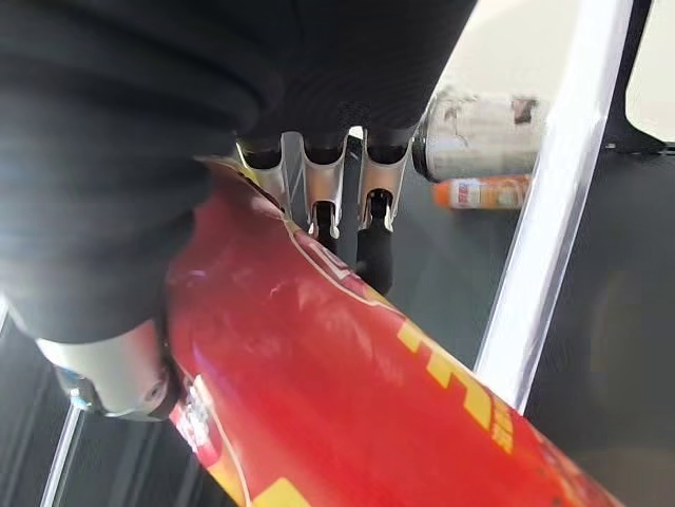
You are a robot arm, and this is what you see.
The camera sees the spot at pixel column 292, row 285 at a depth of 7.8 cm.
The spot at pixel column 216, row 262 sits 7.9 cm from the camera.
The segment joining the spot at pixel column 216, row 262 and the spot at pixel column 338, row 265 has a length of 3.0 cm.
